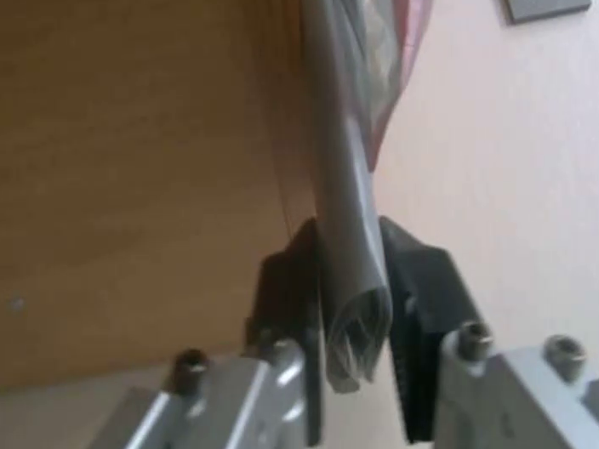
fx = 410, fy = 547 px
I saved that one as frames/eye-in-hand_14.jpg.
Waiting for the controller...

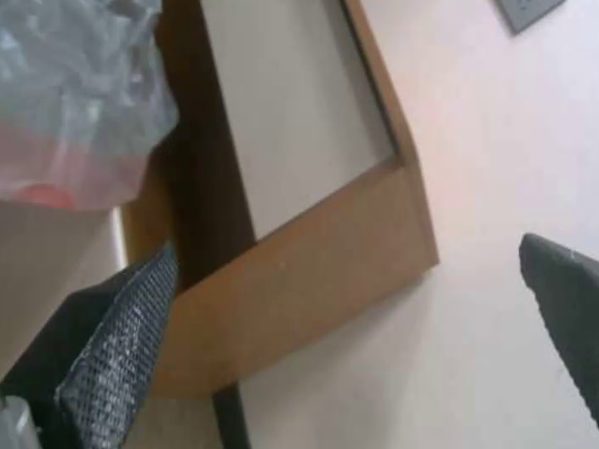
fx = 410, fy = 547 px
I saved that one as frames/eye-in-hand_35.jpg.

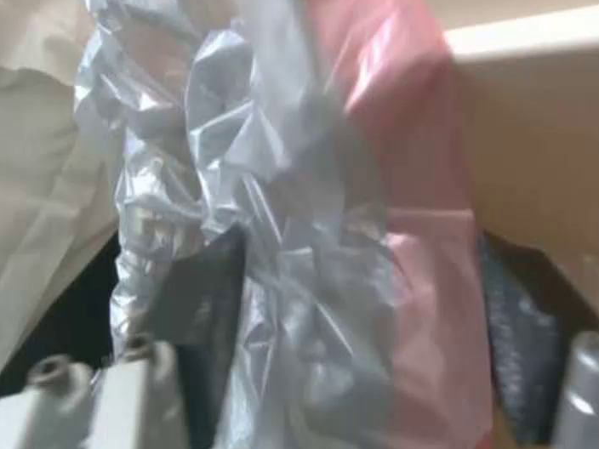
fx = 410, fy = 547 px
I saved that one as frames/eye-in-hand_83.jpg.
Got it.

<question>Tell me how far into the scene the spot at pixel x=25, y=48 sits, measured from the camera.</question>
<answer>336 millimeters</answer>
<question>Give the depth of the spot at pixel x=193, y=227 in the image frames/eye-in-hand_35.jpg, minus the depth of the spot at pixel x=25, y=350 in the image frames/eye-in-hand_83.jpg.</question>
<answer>416 millimeters</answer>
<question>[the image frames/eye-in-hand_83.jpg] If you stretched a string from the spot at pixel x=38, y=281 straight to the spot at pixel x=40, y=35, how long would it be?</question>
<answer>150 millimeters</answer>
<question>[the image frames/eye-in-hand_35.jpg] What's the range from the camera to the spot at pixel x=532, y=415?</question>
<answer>569 millimeters</answer>
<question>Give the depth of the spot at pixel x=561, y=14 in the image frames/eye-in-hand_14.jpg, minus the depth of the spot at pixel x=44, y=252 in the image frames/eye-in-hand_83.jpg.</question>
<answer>105 millimeters</answer>
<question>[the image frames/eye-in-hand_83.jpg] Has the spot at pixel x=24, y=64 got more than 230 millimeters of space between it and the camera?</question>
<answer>yes</answer>
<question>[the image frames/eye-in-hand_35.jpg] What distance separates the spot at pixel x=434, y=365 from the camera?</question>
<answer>633 millimeters</answer>
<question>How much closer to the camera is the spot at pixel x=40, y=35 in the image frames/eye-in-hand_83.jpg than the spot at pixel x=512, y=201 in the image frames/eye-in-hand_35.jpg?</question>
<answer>291 millimeters</answer>
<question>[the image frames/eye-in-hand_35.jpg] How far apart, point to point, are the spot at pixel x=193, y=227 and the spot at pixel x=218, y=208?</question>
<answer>60 millimeters</answer>
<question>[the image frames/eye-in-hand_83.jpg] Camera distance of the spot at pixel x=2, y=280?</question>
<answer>310 millimeters</answer>
